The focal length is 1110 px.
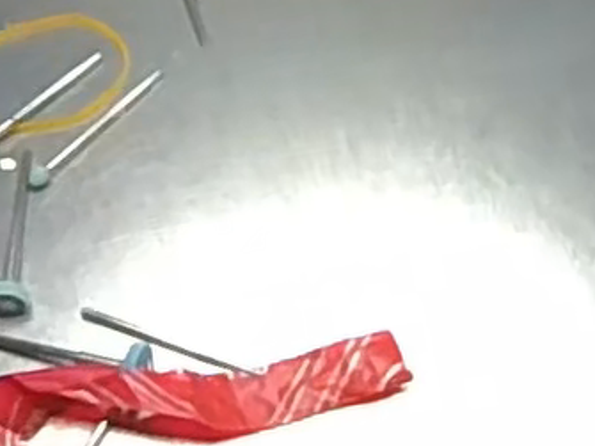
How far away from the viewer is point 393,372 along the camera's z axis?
0.241 metres

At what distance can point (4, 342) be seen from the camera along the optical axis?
0.817 feet

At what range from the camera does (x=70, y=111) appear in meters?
0.279

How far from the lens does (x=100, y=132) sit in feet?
0.907

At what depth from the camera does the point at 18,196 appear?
26.9 cm

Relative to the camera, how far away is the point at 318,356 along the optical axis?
0.246m

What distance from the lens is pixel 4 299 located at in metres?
0.247

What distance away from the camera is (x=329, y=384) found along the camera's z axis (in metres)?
0.242

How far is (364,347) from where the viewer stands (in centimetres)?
24.4
